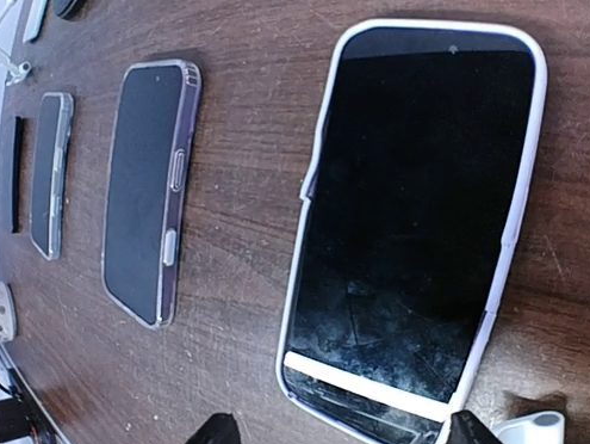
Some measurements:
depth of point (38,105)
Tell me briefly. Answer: Roughly 38.2 centimetres from the viewpoint.
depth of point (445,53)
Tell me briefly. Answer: Roughly 11.5 centimetres from the viewpoint.
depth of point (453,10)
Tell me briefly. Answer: Roughly 12.2 centimetres from the viewpoint.
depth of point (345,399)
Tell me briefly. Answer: Roughly 14.1 centimetres from the viewpoint.
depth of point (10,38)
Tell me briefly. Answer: Roughly 51.9 centimetres from the viewpoint.
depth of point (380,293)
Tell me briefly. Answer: Roughly 13.2 centimetres from the viewpoint.
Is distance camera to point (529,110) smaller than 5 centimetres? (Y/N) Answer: N
